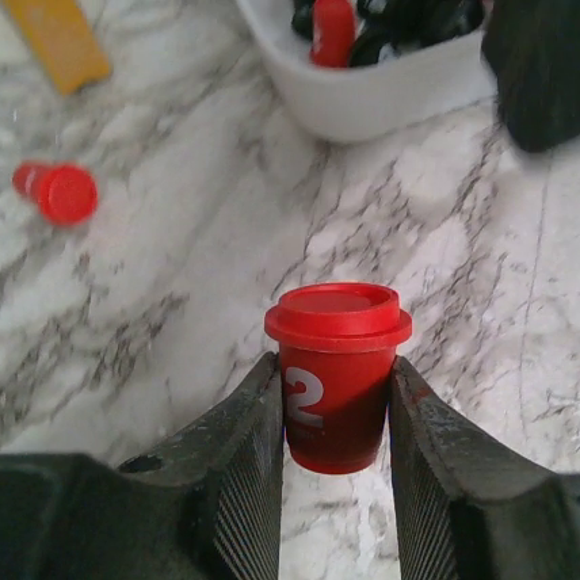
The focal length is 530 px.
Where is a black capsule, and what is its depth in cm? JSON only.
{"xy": [376, 46], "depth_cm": 33.6}
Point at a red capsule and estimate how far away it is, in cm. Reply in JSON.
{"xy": [334, 8], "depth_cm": 33.6}
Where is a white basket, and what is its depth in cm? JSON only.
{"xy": [357, 105], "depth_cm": 30.1}
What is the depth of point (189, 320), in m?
0.290
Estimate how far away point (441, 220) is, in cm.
31.4
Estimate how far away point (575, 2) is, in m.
0.090
